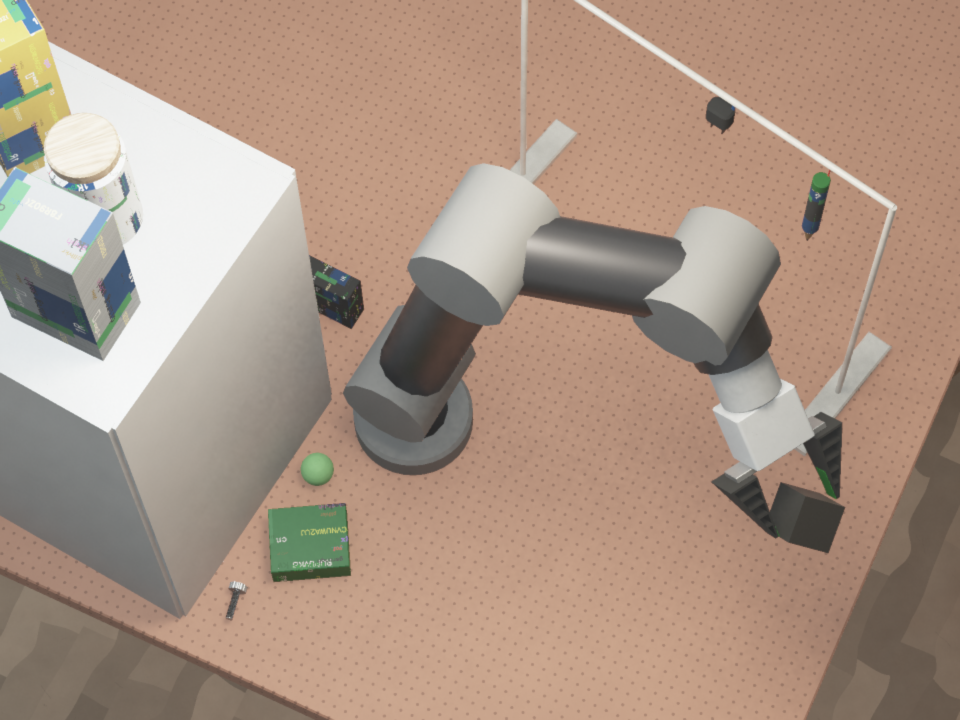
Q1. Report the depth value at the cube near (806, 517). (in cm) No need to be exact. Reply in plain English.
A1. Depth: 219 centimeters.

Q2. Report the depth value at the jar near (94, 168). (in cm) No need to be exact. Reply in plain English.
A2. Depth: 198 centimeters.

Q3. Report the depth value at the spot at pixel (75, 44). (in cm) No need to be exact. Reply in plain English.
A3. Depth: 276 centimeters.

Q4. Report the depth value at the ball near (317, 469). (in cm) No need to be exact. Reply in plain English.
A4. Depth: 249 centimeters.

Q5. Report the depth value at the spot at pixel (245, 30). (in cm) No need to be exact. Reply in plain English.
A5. Depth: 277 centimeters.

